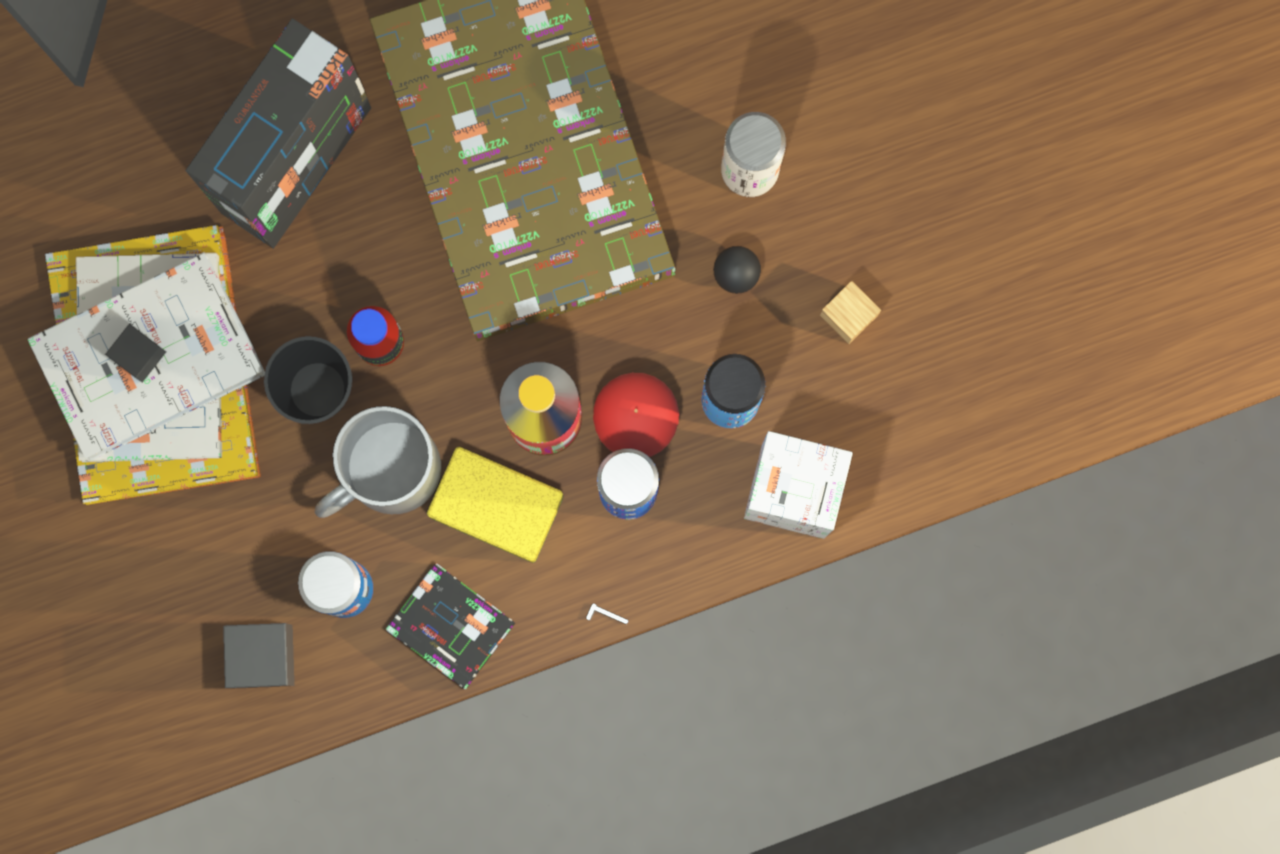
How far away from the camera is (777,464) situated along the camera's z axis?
251.9 cm

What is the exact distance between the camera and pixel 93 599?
8.653 ft

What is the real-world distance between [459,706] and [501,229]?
1035 millimetres

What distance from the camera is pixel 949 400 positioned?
8.712ft

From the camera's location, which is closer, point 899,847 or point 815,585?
point 899,847

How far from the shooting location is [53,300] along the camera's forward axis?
264.1 cm

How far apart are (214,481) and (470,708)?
94.8 cm

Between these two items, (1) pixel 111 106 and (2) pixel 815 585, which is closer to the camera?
(1) pixel 111 106

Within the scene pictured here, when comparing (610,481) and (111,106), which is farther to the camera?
(111,106)

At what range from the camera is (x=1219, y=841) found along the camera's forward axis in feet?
11.46

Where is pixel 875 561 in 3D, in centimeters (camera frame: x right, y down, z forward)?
(28.6, 16.4, 352.6)

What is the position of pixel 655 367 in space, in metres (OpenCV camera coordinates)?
(0.014, -0.055, 2.658)

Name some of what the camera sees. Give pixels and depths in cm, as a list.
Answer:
- hex key [605, 613]: 263.2 cm
- can [335, 585]: 250.5 cm

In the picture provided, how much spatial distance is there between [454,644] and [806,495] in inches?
13.89

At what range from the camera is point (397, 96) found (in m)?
2.63

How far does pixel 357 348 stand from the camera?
258.1 cm

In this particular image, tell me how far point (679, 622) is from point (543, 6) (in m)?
1.09

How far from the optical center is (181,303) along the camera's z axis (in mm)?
2598
